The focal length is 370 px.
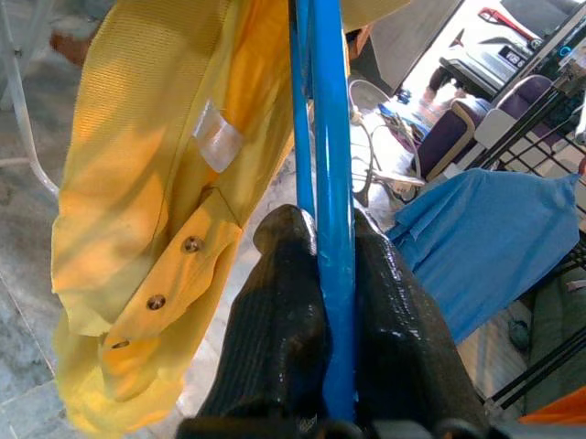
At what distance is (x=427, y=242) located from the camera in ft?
2.245

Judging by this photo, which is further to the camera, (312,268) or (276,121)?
(276,121)

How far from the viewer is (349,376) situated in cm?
6.5

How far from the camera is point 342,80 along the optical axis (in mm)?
72

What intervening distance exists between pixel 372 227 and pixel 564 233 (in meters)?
0.848

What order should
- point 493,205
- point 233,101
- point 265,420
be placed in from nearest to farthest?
point 265,420
point 233,101
point 493,205

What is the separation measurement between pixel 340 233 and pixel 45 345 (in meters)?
0.943

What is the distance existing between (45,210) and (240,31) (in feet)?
3.340

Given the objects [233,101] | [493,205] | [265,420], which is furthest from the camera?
[493,205]

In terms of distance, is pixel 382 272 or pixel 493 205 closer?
pixel 382 272

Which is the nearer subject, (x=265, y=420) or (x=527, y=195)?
(x=265, y=420)

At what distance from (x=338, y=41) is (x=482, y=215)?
26.90 inches

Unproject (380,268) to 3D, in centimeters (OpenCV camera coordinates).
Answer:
(1.6, 1.0, 6.9)

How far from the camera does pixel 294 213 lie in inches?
3.58

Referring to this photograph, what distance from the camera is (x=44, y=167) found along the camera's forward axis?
1053mm

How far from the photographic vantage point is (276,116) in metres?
0.189

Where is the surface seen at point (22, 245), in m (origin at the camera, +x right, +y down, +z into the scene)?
(-0.654, 0.073, 0.896)

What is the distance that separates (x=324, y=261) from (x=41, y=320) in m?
0.963

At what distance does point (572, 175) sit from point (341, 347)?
79.2cm

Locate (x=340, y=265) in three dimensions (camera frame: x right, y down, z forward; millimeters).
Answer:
(8, 9, 65)

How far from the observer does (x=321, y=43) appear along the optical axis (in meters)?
0.072

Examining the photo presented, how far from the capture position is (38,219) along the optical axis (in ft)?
3.120

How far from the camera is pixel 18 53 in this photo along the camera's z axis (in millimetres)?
852
